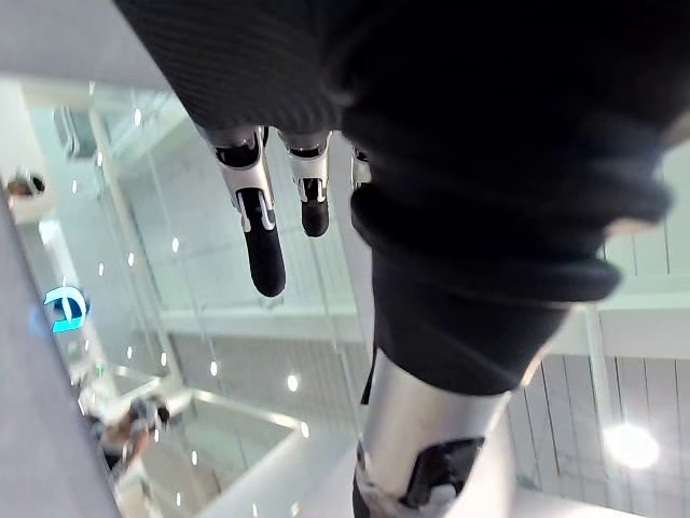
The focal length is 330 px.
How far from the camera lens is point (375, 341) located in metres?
0.07

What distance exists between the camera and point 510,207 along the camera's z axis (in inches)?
1.83

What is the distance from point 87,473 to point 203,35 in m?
0.52

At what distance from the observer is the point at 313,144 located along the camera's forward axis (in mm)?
128

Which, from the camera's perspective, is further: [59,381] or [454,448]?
[59,381]

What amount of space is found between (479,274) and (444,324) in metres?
0.01

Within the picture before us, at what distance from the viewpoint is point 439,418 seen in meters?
0.06

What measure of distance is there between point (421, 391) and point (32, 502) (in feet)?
1.67

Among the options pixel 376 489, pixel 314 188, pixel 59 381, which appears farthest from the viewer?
pixel 59 381

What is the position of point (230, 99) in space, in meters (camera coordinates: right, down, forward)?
(-0.023, -0.032, 0.061)

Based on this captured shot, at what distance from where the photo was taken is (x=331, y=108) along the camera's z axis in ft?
0.21

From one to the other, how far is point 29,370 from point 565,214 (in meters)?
0.50

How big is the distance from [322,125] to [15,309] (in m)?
0.45

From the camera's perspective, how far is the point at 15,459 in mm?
331

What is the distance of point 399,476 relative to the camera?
0.07 m

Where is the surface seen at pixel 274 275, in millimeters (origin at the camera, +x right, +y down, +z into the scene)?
(-36, 2, 146)

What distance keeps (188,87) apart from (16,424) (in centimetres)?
47.2

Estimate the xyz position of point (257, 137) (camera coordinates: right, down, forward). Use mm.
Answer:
(-32, -44, 106)

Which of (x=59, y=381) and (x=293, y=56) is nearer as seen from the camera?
(x=293, y=56)

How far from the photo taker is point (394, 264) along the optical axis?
0.05 metres

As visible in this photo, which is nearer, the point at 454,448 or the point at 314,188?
the point at 454,448

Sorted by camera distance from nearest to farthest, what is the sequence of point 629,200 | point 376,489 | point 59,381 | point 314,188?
point 629,200 → point 376,489 → point 314,188 → point 59,381

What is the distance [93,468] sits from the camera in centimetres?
38.2
